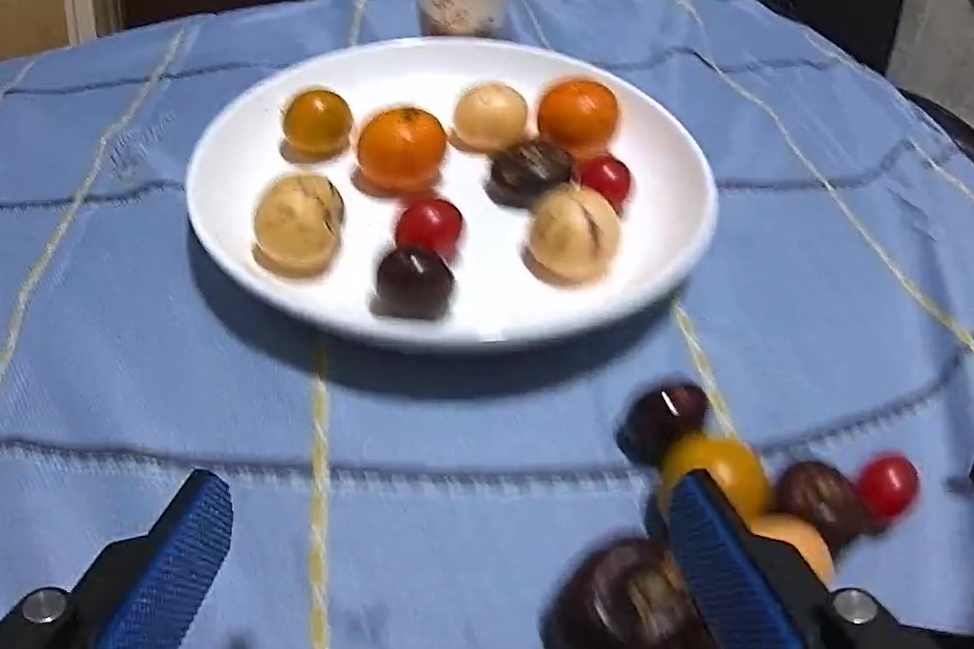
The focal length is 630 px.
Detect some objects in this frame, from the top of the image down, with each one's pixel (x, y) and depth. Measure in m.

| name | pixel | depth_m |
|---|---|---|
| beige round fruit | [491, 117] | 0.324 |
| dark brown chestnut | [520, 174] | 0.294 |
| red cherry tomato | [606, 175] | 0.287 |
| white oval plate | [670, 218] | 0.290 |
| beige round fruit | [298, 220] | 0.247 |
| red cherry tomato | [435, 226] | 0.259 |
| beige round fruit | [574, 236] | 0.252 |
| dark brown chestnut | [411, 282] | 0.235 |
| dark brown chestnut | [661, 416] | 0.206 |
| red cherry tomato | [889, 484] | 0.187 |
| dark brown chestnut | [817, 492] | 0.183 |

